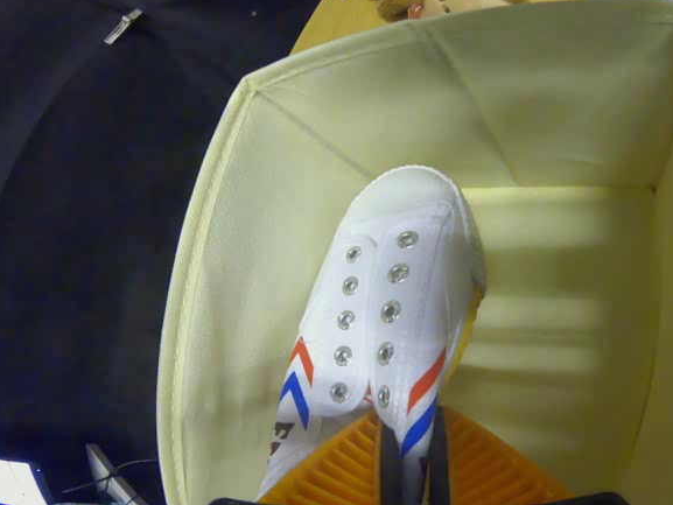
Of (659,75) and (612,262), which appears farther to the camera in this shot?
(612,262)

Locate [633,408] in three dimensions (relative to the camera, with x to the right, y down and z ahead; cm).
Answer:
(16.4, 10.5, 15.2)

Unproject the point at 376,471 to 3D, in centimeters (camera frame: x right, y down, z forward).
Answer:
(0.8, 7.1, 9.2)

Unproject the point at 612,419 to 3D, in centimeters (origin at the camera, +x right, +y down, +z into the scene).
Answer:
(15.3, 11.3, 15.8)

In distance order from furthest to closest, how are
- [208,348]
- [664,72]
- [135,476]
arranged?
[135,476] > [208,348] > [664,72]

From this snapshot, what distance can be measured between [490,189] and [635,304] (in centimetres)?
13.3

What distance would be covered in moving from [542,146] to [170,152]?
690mm

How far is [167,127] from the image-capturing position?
2.215 feet

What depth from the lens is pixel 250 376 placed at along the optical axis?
17.2 cm

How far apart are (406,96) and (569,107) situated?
0.235 ft

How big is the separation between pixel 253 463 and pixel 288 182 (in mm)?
164

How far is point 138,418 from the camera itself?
1.999ft

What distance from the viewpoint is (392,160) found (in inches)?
8.42

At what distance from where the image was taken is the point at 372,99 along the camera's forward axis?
15.5 cm

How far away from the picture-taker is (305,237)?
0.201 metres

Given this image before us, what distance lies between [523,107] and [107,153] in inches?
28.31

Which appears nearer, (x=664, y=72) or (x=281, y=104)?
(x=664, y=72)

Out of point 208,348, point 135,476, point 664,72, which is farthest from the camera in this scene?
point 135,476

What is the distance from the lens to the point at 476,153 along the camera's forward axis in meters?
0.194

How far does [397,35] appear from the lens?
0.113 meters

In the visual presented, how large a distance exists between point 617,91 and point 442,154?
0.348 ft

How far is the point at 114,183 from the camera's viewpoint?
0.627m

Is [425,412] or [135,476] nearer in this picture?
[425,412]
